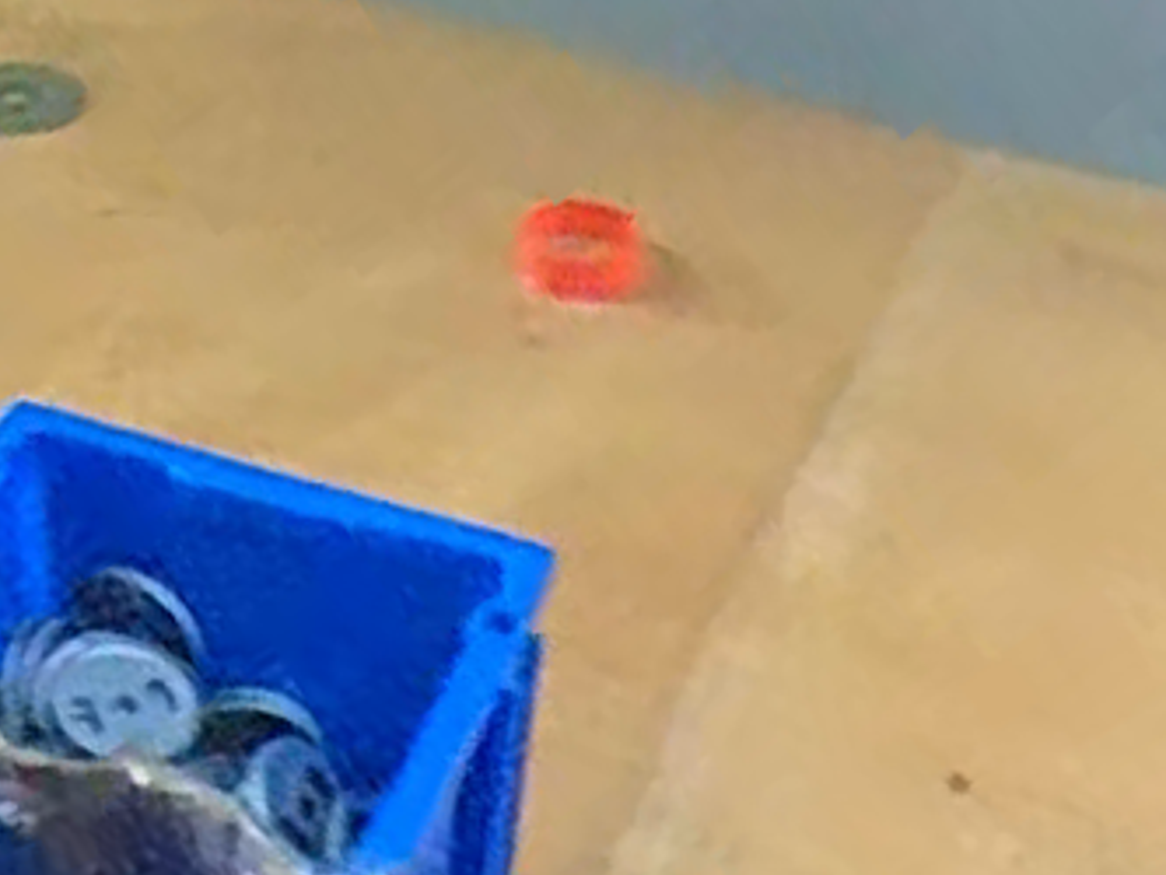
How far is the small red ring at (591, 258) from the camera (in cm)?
106.1
